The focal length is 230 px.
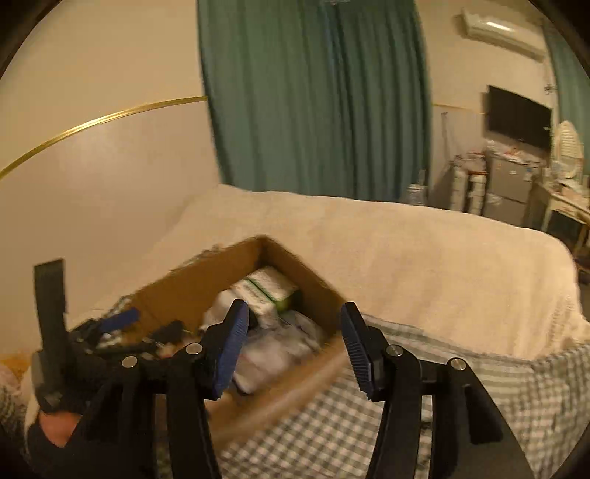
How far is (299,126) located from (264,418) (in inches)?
65.42

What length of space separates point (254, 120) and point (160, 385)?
1337 millimetres

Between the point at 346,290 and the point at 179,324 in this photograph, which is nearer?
the point at 179,324

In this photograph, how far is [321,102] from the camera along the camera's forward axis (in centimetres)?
167.5

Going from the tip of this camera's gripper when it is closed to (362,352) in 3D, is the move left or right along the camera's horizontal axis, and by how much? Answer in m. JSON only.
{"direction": "right", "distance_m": 0.026}

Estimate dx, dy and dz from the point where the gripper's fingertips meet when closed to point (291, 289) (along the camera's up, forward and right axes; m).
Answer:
(-0.026, 0.209, -0.007)

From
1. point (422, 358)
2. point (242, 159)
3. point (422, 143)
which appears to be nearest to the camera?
point (422, 358)

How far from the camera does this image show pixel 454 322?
12.06 inches

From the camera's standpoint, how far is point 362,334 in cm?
9.1

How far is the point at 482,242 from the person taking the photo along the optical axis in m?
0.387

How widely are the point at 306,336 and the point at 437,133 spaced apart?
2.116m

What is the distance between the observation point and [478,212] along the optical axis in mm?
1326

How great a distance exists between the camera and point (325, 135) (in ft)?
6.123

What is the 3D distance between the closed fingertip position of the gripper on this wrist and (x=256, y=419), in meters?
0.165

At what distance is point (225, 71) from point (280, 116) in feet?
1.667

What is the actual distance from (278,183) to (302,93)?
74.8cm

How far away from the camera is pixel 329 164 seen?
2.017 m

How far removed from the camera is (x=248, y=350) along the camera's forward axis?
0.874 ft

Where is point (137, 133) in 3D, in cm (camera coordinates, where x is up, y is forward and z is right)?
(42.7, 61.8, -59.0)

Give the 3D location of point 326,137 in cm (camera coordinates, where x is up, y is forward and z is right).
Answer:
(100.4, 189.1, 28.2)

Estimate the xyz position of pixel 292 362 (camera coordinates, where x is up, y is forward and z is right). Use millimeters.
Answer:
(-146, 263, -4)

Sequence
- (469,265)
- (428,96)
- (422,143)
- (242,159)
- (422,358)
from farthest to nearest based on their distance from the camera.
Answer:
(422,143), (428,96), (242,159), (469,265), (422,358)

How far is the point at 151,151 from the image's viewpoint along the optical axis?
2.268ft

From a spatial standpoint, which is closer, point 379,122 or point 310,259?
point 310,259

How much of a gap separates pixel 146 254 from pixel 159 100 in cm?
60.7

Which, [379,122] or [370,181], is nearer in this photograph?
[379,122]

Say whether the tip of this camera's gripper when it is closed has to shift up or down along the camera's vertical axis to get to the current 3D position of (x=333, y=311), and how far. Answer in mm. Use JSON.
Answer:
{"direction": "down", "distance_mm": 44}
